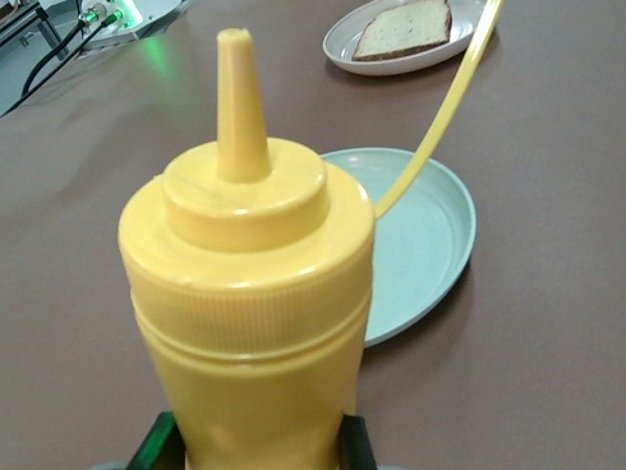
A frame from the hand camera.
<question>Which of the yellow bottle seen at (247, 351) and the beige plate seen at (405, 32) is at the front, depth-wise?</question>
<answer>the yellow bottle</answer>
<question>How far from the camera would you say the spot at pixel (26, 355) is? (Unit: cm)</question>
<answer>around 38.2 cm</answer>
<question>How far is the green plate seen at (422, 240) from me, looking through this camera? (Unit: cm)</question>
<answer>around 34.2 cm</answer>
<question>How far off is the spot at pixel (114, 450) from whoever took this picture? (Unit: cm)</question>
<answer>around 29.3 cm</answer>
